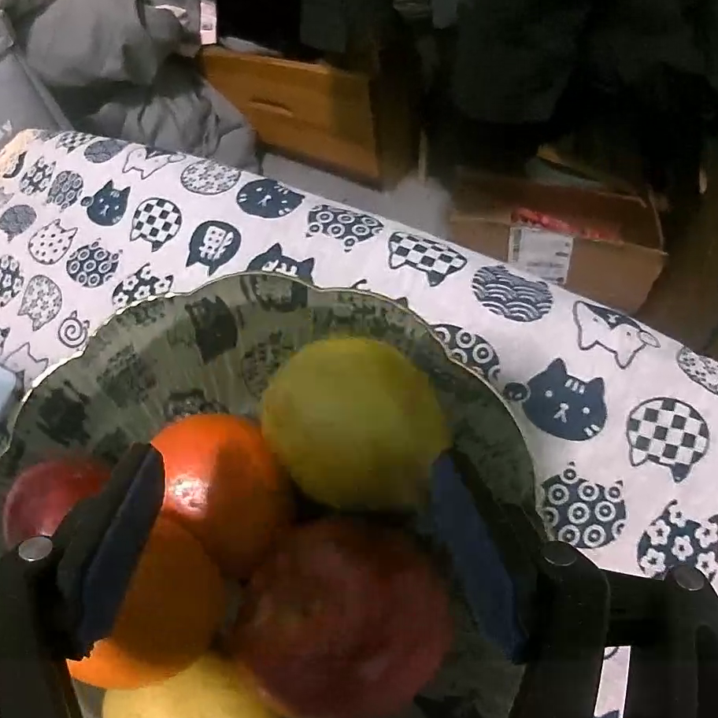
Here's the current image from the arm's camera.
Operator: Quick check: the yellow fruit at (352, 414) wider than 4.8 cm?
Options: Yes | No
Robot: Yes
Operator: I'm trying to tell which is farther from the camera, the yellow fruit at (352, 414) or the cardboard box at (610, 264).
Options: the cardboard box | the yellow fruit
Robot: the cardboard box
